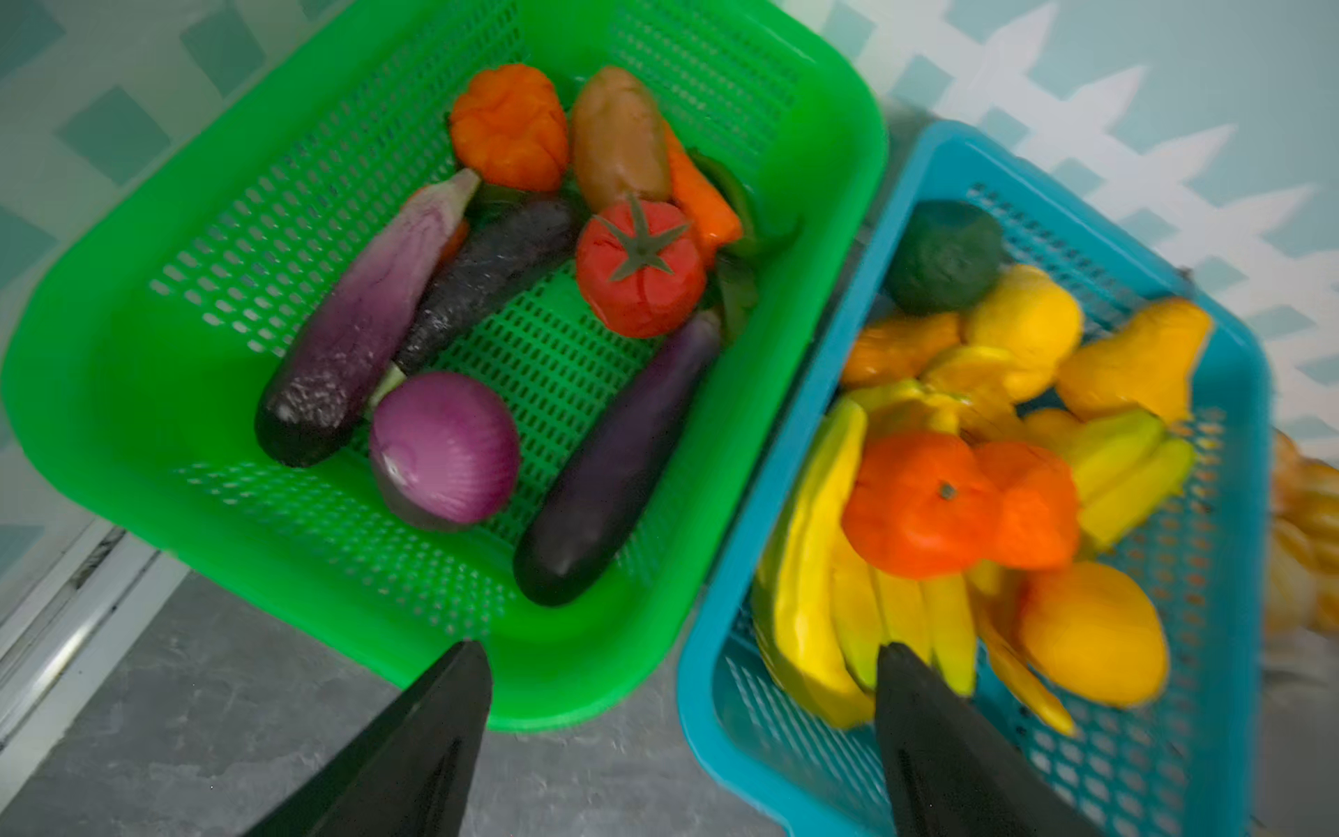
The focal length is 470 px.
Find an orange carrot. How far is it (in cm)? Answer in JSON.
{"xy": [718, 228], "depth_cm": 30.2}
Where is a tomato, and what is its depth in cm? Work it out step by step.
Position in the image: (639, 259)
Endpoints: (580, 290), (696, 247)
Size in pixels = sqrt((696 - 580)^2 + (290 - 247)^2) = 124 px
Real size ≈ 6.8 cm
Depth = focal length * real size / size in pixels = 470 * 6.8 / 124 = 25.8 cm
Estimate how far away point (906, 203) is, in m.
0.256
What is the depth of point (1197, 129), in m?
0.269
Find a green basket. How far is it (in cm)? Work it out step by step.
Position in the image: (160, 323)
Endpoints: (188, 146), (766, 435)
Size in pixels = sqrt((766 - 188)^2 + (435 - 146)^2) = 646 px
Real size ≈ 26.6 cm
Depth = focal length * real size / size in pixels = 470 * 26.6 / 646 = 19.4 cm
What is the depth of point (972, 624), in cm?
26.3
